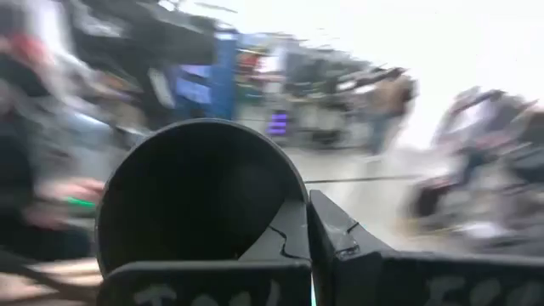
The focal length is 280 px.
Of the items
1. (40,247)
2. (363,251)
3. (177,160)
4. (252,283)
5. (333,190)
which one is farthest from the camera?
(333,190)

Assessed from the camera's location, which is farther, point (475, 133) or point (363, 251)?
point (475, 133)

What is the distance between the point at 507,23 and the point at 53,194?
451.9 cm

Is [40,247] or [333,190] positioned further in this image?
[333,190]

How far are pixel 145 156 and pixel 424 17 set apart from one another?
464.7 centimetres

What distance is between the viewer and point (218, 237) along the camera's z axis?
5.76 inches

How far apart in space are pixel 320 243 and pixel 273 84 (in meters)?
4.46

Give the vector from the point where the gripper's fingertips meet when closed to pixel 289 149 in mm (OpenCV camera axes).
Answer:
(271, -100, 4617)

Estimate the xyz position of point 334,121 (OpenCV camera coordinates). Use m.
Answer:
(1.002, -0.534, 4.498)

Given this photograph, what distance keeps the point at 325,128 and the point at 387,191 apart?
1385 mm

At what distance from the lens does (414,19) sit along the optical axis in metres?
3.81

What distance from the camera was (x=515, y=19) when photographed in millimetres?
3184

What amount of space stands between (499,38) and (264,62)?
3004 millimetres

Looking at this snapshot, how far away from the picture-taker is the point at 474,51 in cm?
357.3

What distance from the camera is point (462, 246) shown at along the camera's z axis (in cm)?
278.8

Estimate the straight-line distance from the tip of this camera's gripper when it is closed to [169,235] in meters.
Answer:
0.06

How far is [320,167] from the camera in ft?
14.10

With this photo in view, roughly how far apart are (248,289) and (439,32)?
15.330ft

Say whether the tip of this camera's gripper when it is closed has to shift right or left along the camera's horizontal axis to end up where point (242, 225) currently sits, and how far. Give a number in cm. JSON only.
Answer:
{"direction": "left", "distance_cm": 2.7}

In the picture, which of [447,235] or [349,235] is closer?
[349,235]

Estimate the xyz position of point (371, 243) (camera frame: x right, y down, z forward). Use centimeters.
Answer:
(2.3, 2.1, 6.5)

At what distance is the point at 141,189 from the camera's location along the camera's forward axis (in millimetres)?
111

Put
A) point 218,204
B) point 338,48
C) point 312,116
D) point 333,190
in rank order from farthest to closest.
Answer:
point 312,116, point 338,48, point 333,190, point 218,204

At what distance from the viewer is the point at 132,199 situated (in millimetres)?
109

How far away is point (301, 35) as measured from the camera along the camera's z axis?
13.354 feet

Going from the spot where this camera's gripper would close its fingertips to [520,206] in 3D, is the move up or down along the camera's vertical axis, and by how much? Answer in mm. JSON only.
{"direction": "down", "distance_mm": 453}

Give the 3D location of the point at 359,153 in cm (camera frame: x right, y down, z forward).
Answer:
(143.1, -0.8, 454.1)
